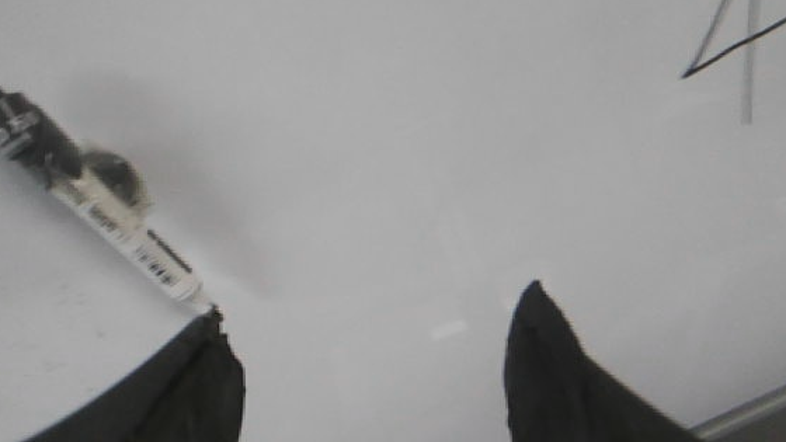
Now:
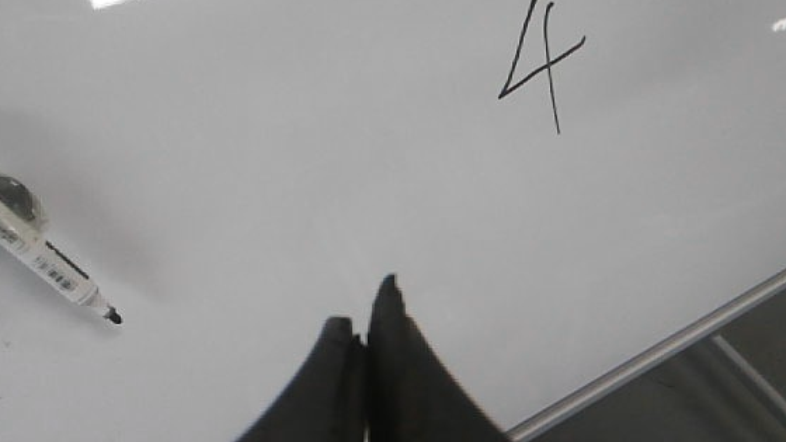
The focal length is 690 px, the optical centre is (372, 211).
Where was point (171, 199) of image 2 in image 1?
[287, 186]
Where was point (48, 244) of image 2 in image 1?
[150, 233]
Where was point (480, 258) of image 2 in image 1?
[633, 269]
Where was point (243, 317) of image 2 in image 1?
[356, 321]
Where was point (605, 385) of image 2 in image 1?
[757, 417]
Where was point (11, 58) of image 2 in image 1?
[117, 14]
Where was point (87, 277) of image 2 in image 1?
[190, 271]
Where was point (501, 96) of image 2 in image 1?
[684, 76]
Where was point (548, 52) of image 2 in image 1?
[751, 24]
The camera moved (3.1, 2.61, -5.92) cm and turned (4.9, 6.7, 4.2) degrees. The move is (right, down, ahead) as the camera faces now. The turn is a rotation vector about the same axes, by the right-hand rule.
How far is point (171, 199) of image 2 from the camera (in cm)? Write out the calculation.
Same point in image 1: (287, 186)
Lens distortion: small
Corrected for the turn = (287, 186) rotated by (-4.9, -6.7, -4.2) degrees = (204, 255)
Parallax in y = 255 - 199 = 56 px
Pixels from centre = 255 - 211 = 44 px
Depth = (focal length × move down - pixels from centre × move ahead) / parallax = (690 × 2.61 - 44 × (-5.92)) / 56 = (1800.9 - (-260.48)) / 56 = 2061.38 / 56 = 36.8 cm
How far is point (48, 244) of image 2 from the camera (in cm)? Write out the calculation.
Same point in image 1: (150, 233)
Lens distortion: small
Corrected for the turn = (150, 233) rotated by (-4.9, -6.7, -4.2) degrees = (60, 315)
Parallax in y = 315 - 244 = 71 px
Pixels from centre = 315 - 211 = 104 px
Depth = (focal length × move down - pixels from centre × move ahead) / parallax = (690 × 2.61 - 104 × (-5.92)) / 71 = (1800.9 - (-615.68)) / 71 = 2416.58 / 71 = 34.0 cm
